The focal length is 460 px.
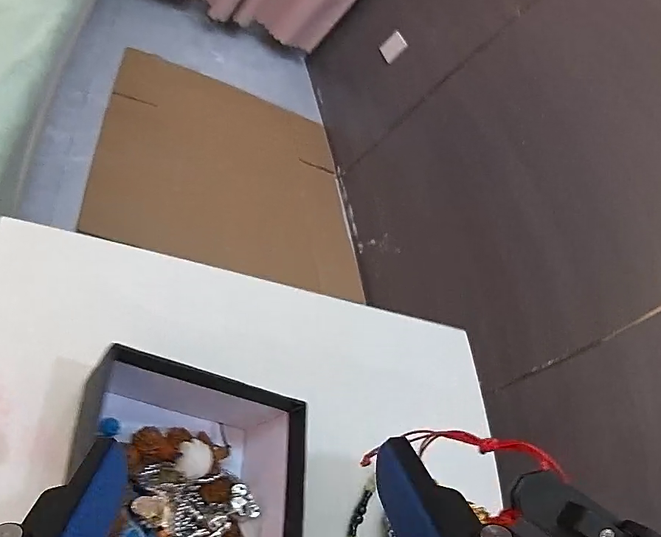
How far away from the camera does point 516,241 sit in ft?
2.75

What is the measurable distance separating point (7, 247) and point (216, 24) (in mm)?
1527

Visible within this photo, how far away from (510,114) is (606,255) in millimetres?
382

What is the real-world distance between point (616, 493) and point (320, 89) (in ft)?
4.82

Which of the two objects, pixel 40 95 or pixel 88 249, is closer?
pixel 88 249

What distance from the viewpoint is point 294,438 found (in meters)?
0.21

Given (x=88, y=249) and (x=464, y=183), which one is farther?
(x=464, y=183)

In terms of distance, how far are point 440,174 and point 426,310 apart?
0.32m

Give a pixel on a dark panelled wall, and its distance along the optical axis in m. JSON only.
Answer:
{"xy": [578, 144], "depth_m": 0.767}

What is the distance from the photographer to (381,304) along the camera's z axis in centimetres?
108.5

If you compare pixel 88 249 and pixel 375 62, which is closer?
pixel 88 249

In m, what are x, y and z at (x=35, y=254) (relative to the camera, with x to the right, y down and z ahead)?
(-0.167, -0.012, 0.221)

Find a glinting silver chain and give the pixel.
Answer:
(205,513)

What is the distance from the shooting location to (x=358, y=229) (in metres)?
1.22

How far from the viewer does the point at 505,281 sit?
0.84 metres

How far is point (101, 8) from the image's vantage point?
111.3 centimetres

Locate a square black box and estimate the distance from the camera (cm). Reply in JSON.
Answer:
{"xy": [295, 462], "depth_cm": 20.9}

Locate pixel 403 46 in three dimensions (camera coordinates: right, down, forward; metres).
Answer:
(0.239, -0.663, 1.242)

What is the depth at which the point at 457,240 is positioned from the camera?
0.96 m

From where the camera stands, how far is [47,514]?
6.6cm
